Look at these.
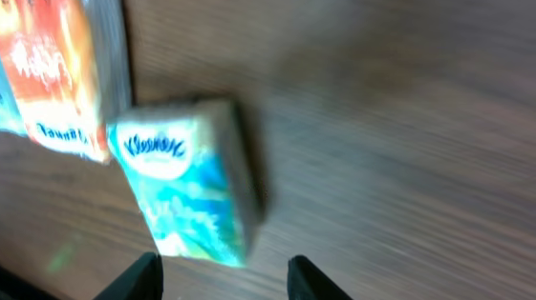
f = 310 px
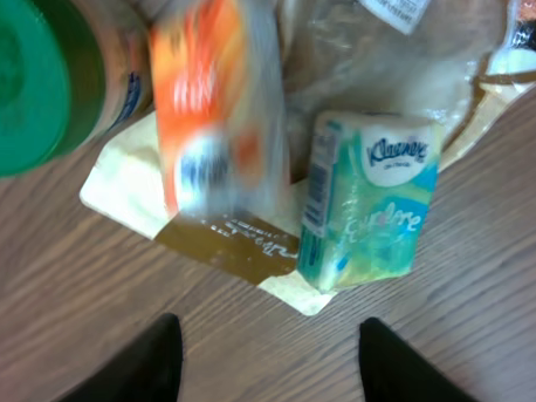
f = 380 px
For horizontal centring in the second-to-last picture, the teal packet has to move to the right.
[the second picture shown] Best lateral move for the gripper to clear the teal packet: left.
